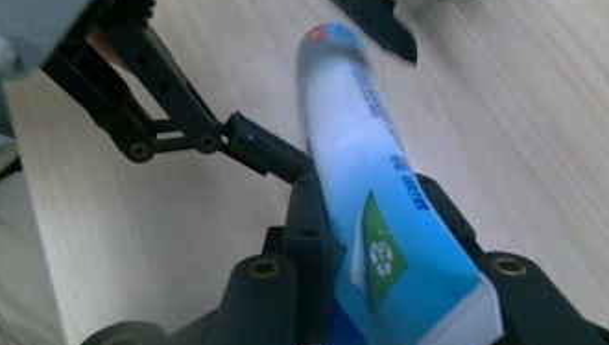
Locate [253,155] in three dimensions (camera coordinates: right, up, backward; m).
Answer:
(-0.019, 0.006, -0.152)

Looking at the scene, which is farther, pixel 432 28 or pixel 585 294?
pixel 432 28

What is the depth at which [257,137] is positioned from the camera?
15.3cm

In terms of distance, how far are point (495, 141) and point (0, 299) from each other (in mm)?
398

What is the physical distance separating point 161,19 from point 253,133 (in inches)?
8.19

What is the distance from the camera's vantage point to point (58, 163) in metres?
0.278

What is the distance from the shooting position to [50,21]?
11.1 cm

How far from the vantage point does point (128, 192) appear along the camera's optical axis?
0.867 ft

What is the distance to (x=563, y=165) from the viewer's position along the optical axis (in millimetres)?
232

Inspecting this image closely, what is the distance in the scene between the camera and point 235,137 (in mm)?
149

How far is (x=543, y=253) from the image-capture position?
21.7 centimetres

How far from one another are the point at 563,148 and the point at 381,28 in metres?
0.165

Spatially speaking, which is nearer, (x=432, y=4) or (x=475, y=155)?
(x=475, y=155)

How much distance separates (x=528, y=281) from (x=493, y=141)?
198 mm

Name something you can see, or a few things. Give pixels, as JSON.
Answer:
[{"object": "toothpaste tube", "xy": [379, 237]}]

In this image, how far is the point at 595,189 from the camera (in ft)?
0.738

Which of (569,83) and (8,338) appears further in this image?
(8,338)

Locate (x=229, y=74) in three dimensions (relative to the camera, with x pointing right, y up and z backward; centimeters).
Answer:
(-5.2, 6.9, -28.6)
